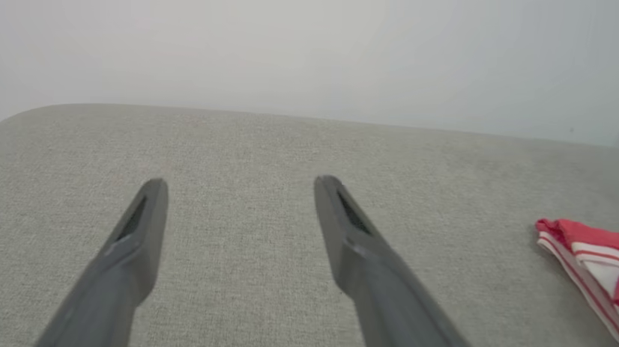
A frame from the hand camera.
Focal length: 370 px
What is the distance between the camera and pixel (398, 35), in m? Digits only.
0.615
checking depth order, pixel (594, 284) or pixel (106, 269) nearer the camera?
pixel (106, 269)
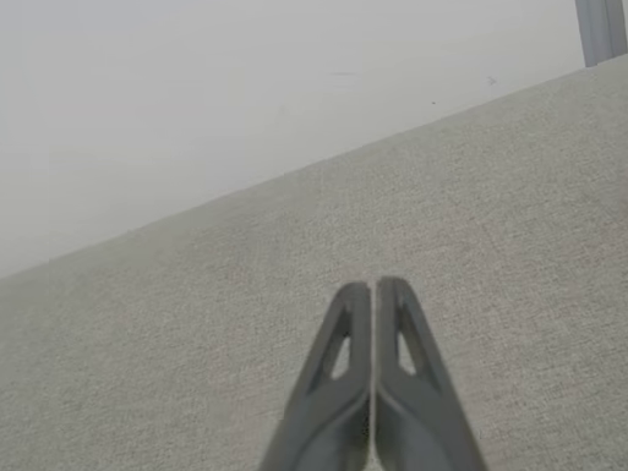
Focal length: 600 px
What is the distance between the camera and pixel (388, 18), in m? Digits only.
0.627
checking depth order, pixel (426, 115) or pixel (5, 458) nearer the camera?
pixel (5, 458)
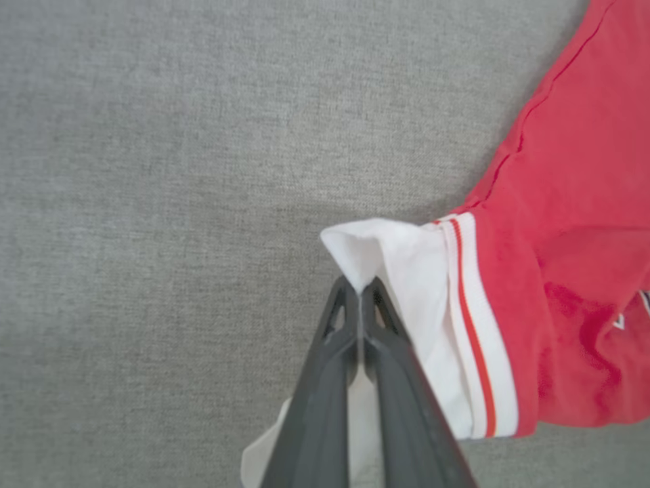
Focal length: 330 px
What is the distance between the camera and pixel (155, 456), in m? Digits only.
0.123
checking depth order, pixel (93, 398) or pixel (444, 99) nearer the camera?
pixel (93, 398)
